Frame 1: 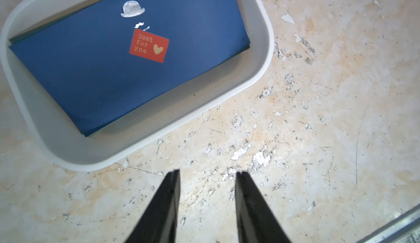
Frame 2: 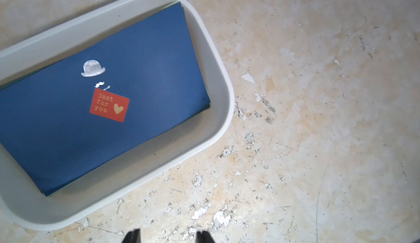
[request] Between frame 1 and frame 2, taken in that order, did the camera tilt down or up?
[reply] up
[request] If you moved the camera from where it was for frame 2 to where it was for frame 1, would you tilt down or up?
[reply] down
